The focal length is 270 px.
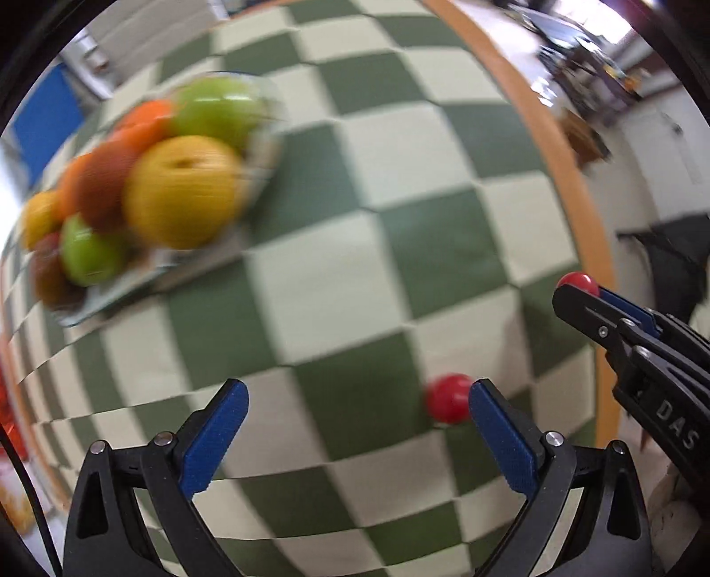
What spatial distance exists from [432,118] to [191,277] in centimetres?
22.2

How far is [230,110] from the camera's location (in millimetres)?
120

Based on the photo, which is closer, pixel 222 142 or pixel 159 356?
pixel 222 142

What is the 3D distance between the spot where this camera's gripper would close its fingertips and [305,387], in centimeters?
6.1

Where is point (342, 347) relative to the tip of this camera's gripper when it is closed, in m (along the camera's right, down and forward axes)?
(-0.009, -0.004, 0.045)

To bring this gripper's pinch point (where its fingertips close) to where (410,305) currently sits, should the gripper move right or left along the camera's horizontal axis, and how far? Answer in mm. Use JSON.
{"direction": "right", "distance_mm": 35}

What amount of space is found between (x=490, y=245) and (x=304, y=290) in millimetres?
134

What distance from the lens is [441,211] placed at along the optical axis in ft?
0.576

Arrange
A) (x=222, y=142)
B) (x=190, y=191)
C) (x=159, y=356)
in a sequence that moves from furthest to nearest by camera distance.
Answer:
(x=159, y=356) > (x=222, y=142) > (x=190, y=191)

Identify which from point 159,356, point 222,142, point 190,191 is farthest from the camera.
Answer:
point 159,356

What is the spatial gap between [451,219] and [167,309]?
0.220 meters

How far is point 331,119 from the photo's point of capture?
0.174 m

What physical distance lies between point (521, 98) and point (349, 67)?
0.554ft

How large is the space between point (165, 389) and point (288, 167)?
198mm

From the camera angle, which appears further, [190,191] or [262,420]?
[262,420]

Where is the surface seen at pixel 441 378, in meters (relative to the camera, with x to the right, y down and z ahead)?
(0.055, 0.050, 0.167)

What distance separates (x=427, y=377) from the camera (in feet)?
0.578

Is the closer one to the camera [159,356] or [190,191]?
[190,191]

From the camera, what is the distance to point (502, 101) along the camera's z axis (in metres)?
0.176

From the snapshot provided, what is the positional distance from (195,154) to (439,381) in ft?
0.631

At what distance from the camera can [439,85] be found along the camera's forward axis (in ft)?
0.574

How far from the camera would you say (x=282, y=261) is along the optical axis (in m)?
0.174

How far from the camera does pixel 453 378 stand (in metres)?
0.160

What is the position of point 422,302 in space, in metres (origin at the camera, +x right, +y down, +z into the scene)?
(0.043, 0.001, 0.176)

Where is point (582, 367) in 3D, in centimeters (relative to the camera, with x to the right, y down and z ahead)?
(20.6, 6.1, 17.9)

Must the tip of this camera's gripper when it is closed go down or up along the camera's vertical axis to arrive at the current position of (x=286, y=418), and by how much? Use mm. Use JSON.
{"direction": "down", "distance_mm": 48}

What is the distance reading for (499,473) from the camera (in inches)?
7.03
